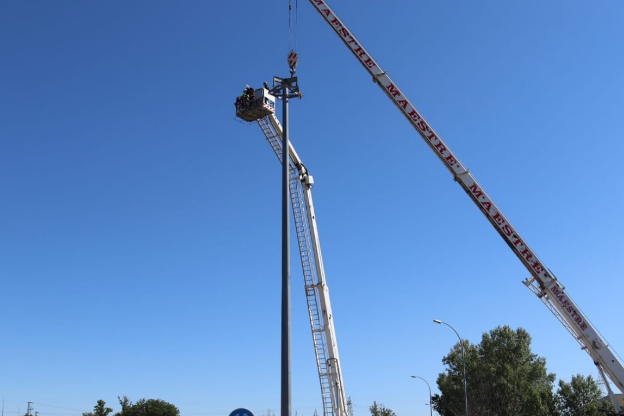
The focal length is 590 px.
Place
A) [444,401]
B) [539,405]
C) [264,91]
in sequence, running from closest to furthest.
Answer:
[264,91] → [539,405] → [444,401]

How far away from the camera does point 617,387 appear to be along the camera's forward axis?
24.2m

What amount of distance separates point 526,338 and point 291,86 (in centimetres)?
5051

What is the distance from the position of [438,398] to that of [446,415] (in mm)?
3422

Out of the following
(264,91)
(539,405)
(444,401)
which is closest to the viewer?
(264,91)

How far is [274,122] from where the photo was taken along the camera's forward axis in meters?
28.3

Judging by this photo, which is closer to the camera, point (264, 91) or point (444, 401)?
point (264, 91)

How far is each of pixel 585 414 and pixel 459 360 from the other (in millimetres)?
14364

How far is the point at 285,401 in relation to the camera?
50.6ft

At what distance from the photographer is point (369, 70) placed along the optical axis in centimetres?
3037

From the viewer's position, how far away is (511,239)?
26.3 meters

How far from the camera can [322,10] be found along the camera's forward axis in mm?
32393

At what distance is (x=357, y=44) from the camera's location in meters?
31.1

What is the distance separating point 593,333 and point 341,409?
11.4 m

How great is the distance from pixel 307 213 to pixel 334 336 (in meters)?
5.95

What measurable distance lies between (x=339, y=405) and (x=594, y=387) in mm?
44037

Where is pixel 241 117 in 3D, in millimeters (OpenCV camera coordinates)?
(-3090, -3961, 26165)

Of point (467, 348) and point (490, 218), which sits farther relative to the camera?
point (467, 348)

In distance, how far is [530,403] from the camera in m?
55.6

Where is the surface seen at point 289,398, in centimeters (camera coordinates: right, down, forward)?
(-58, 508, 1546)

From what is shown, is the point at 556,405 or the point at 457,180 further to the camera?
the point at 556,405

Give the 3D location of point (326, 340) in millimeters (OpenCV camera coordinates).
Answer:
(703, 6181, 27093)

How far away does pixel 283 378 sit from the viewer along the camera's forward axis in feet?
51.0
